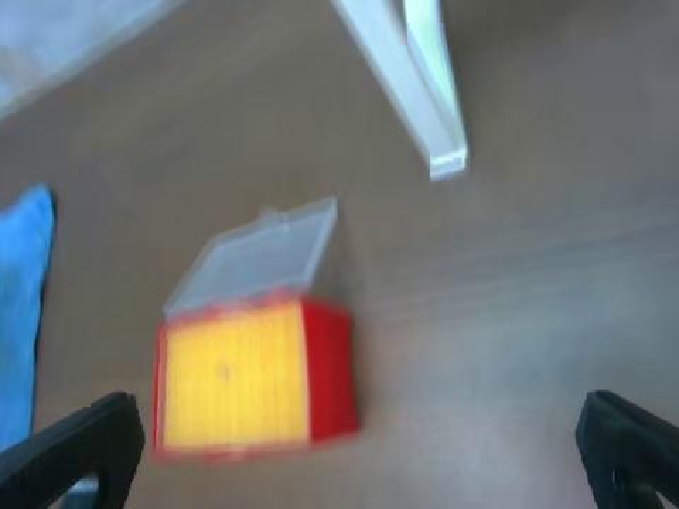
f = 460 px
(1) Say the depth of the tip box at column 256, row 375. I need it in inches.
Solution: 11.0 in
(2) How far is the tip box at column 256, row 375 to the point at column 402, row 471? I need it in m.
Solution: 0.105 m
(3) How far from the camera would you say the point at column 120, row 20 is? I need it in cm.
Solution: 57.2 cm
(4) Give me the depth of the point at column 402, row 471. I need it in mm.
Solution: 276 mm
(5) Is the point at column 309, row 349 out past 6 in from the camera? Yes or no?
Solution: Yes
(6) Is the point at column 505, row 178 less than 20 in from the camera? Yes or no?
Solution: Yes
